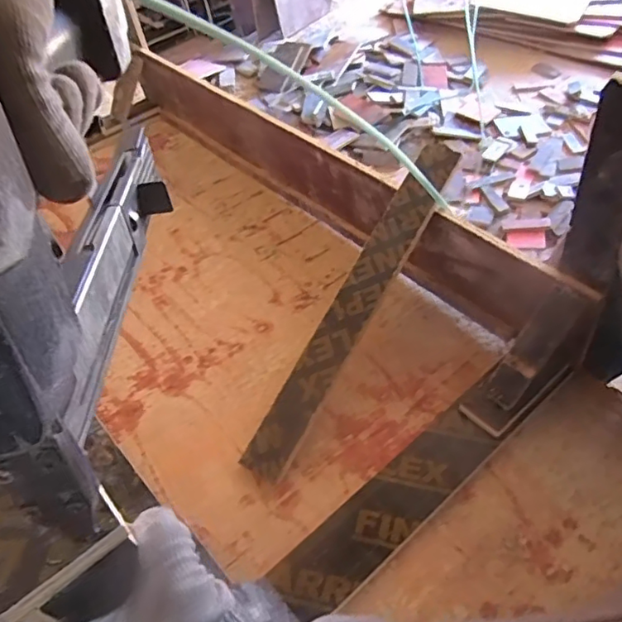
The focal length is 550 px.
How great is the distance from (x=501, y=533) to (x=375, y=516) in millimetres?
146

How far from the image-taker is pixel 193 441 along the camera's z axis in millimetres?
745

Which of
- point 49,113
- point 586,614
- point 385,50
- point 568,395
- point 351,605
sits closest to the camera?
point 49,113

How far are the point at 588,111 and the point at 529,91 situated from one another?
290mm

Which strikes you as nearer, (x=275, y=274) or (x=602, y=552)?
(x=602, y=552)

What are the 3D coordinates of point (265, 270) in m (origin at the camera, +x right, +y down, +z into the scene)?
(-0.076, -0.069, 0.948)

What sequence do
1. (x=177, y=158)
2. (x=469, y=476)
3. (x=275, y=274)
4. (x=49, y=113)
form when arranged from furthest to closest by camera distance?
(x=177, y=158), (x=275, y=274), (x=469, y=476), (x=49, y=113)

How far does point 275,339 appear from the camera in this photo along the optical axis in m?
0.844

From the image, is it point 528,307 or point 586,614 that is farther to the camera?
point 528,307

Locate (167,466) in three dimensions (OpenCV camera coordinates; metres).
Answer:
(-0.186, 0.204, 0.722)

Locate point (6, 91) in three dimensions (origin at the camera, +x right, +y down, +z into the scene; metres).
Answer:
(-0.095, -0.068, 0.181)

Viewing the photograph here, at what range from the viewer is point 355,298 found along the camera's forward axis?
737 mm

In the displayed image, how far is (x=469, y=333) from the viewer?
81.7 cm

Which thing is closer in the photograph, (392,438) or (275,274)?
(392,438)

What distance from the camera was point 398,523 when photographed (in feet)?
2.043

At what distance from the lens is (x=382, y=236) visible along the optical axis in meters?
0.759

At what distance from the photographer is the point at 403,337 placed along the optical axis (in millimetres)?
817

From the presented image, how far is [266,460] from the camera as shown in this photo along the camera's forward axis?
2.252 feet

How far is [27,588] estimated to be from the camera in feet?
0.810

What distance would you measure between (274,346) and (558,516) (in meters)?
0.447

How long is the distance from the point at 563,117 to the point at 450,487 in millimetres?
2009

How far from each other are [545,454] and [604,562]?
0.138m

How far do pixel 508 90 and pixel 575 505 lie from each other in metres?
2.170
